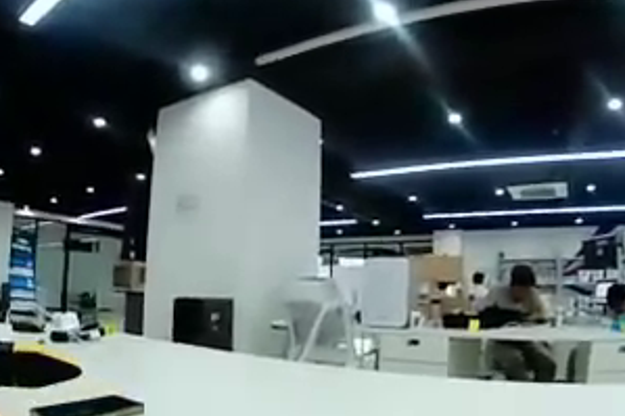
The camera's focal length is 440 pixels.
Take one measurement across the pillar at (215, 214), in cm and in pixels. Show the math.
True size ≈ 137.0 cm
Endpoints: (149, 211), (318, 220)
Apparent size = √((318 − 149)² + (220 − 211)²) = 169 px
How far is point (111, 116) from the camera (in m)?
3.95
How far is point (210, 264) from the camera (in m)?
3.06
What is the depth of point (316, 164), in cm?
367.2
